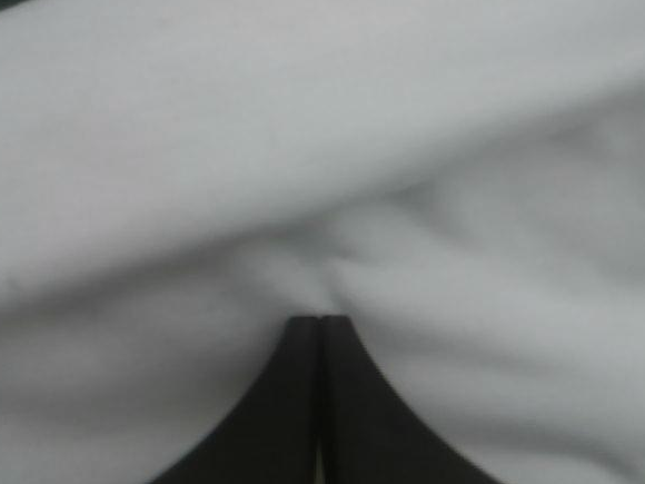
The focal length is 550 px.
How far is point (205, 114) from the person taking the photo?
0.107 m

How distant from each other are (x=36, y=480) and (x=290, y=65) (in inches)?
3.96

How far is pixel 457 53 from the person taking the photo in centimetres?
11.2

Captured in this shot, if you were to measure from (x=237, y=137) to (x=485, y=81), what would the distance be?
0.170ft

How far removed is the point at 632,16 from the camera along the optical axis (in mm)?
116

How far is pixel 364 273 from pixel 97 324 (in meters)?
0.055

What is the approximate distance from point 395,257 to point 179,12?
0.067m

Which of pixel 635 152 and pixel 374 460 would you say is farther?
pixel 635 152

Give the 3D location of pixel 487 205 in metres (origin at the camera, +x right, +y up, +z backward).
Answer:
(0.036, 0.008, -0.121)

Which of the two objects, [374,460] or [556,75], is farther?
[556,75]

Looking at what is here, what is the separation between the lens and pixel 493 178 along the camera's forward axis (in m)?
0.121

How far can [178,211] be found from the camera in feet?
0.340

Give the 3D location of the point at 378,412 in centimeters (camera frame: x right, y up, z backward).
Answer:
(0.8, -2.4, -8.1)

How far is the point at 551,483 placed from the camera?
5.33 inches

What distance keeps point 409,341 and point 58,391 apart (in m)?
0.073

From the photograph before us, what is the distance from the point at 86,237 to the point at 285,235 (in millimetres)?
38

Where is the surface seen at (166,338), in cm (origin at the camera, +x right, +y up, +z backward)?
(-3.2, -2.0, -11.3)

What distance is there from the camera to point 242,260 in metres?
0.113

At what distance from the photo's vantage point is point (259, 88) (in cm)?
10.8

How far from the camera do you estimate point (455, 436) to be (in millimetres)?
128

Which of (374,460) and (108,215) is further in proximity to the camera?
(108,215)
